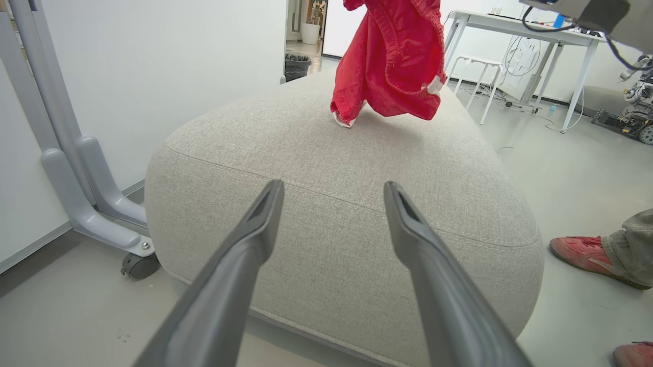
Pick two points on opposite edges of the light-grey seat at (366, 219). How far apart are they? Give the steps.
Real size ~ 50.5 cm
Endpoints: (146, 182), (546, 249)
Size in the image = sqrt((546 - 146)**2 + (249 - 182)**2) = 406 px
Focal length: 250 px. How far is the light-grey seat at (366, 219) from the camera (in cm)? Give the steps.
Distance from the camera = focal length * real size / size in the image = 250 * 50.5 / 406 = 31.1 cm
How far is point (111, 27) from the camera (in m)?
0.49
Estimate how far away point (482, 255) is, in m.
0.26
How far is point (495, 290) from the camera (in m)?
0.25
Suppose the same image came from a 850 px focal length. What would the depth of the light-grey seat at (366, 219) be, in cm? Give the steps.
Distance from the camera = focal length * real size / size in the image = 850 * 50.5 / 406 = 105.7 cm
